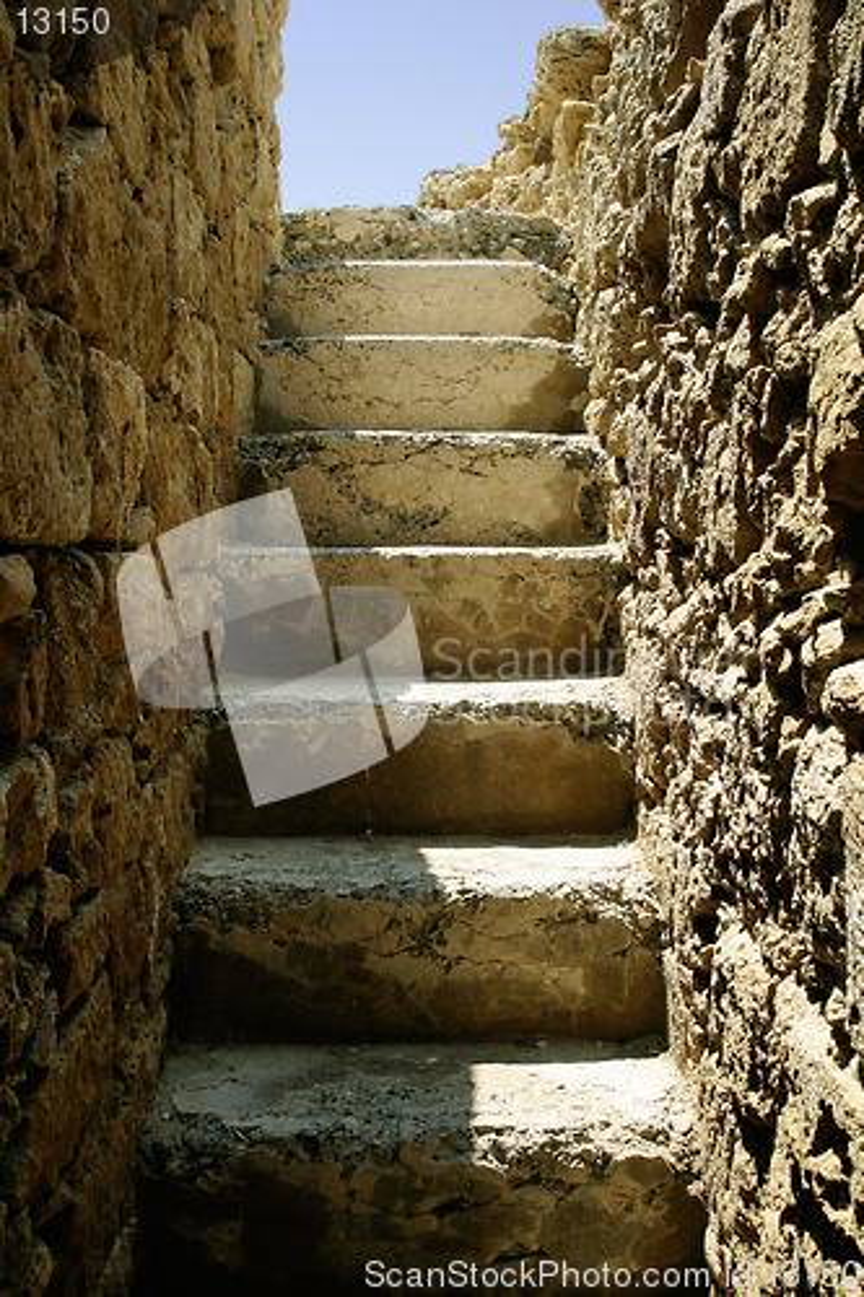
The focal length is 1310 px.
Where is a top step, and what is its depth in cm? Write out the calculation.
Pixel: (424, 237)
Opposite edges: (284, 232), (572, 242)
Span in the image = √((572 - 284)² + (242 - 232)²) = 288 px
Physical span ≈ 85.9 cm
Depth = focal length · physical span / span in the image = 1310 · 85.9 / 288 = 390.7 cm
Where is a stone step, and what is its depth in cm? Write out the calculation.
Pixel: (413, 937)
Opposite edges: (180, 937), (657, 942)
Span in the image = √((657 - 180)² + (942 - 937)²) = 477 px
Physical span ≈ 80.0 cm
Depth = focal length · physical span / span in the image = 1310 · 80.0 / 477 = 219.7 cm
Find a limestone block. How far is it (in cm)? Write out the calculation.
Pixel: (416, 1158)
Opposite edges: (146, 1163), (675, 1158)
Span in the image = √((675 - 146)² + (1163 - 1158)²) = 529 px
Physical span ≈ 78.3 cm
Depth = focal length · physical span / span in the image = 1310 · 78.3 / 529 = 193.9 cm
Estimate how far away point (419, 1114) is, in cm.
197.4
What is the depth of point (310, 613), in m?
2.757
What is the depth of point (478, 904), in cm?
219.2
